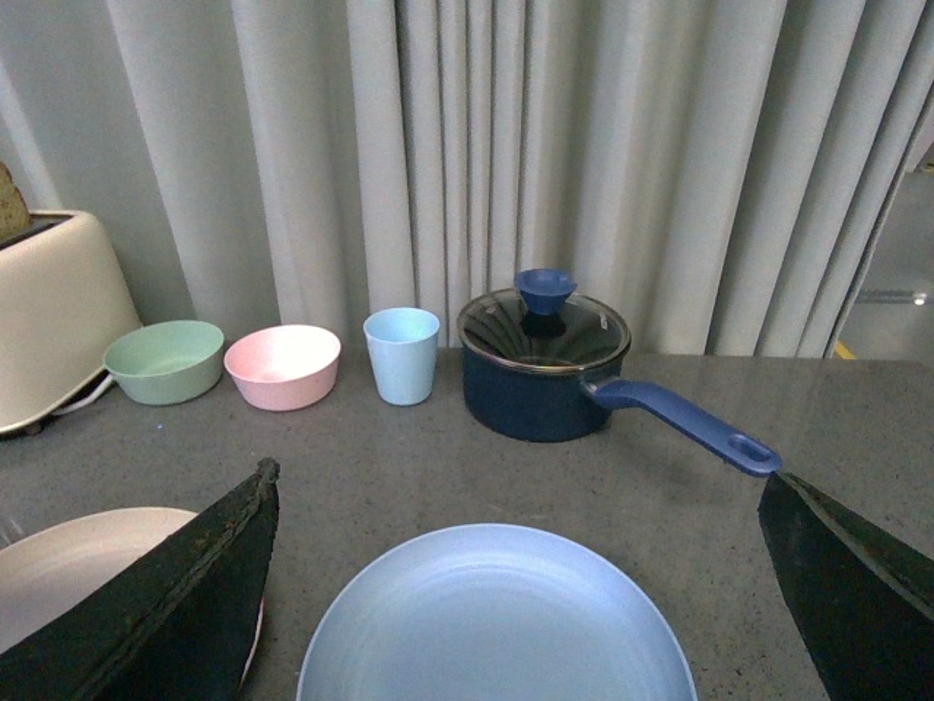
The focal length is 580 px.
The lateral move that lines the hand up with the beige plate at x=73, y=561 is 11 inches left.
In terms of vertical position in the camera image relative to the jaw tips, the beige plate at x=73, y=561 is further down.
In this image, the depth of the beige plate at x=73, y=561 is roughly 16 inches.
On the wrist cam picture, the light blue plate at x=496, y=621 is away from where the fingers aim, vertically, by 11 inches down.
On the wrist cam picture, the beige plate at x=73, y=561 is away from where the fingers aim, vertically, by 10 inches down.
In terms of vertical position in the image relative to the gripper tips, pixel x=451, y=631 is further down.
